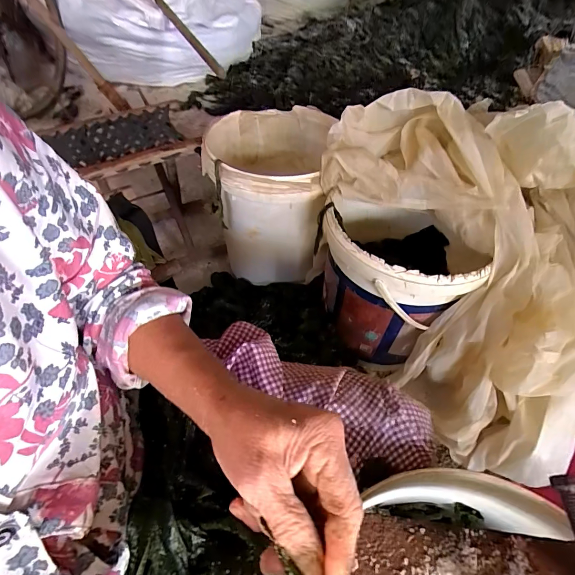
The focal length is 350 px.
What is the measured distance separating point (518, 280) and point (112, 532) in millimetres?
563

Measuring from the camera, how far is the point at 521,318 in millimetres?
504

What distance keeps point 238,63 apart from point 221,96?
0.179 m

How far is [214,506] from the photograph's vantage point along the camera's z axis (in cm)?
28.9

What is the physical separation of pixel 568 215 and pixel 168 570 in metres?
0.764

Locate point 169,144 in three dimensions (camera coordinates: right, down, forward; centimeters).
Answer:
(-23.8, -28.7, 70.9)

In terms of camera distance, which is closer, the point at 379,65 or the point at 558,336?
the point at 558,336

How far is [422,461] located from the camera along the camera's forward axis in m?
0.348

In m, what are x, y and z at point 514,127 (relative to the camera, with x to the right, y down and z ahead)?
(0.340, -0.240, 0.530)

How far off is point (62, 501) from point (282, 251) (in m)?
0.637

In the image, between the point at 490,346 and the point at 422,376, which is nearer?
the point at 490,346

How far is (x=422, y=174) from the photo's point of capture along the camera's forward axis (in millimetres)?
598

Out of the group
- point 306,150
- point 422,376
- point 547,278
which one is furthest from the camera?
point 306,150

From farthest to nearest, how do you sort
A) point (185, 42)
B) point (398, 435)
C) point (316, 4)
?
point (316, 4) → point (185, 42) → point (398, 435)

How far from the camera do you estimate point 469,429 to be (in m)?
0.564

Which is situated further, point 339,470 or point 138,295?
point 138,295

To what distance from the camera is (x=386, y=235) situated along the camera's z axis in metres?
0.827

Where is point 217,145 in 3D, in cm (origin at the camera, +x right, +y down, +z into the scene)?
(-14.9, -30.1, 75.1)

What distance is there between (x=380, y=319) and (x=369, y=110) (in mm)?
368

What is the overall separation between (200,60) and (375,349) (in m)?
1.266

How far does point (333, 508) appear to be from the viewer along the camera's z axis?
175mm

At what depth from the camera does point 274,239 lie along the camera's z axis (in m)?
0.768

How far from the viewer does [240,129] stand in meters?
0.803
